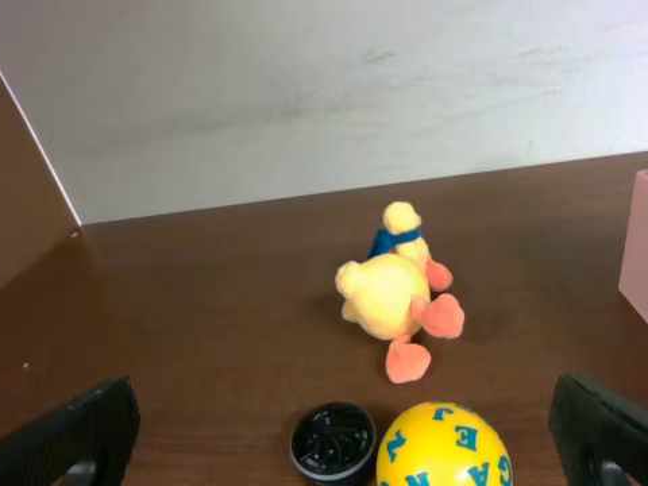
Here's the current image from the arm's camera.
1. In the actual world, the spot at pixel <286, 196> is how far from the spot at pixel <493, 259>?
(1) 52.2 centimeters (2) 34.3 centimeters
(2) 34.3 centimeters
2. Work out how far the spot at pixel <493, 259> is from the camera's viewpoint.
(1) 23.0 centimeters (2) 41.4 centimeters
(2) 41.4 centimeters
3. Report the depth value at the spot at pixel <54, 320>.
(1) 94.1 centimeters (2) 178.5 centimeters (3) 49.6 centimeters (4) 26.2 centimeters
(3) 49.6 centimeters
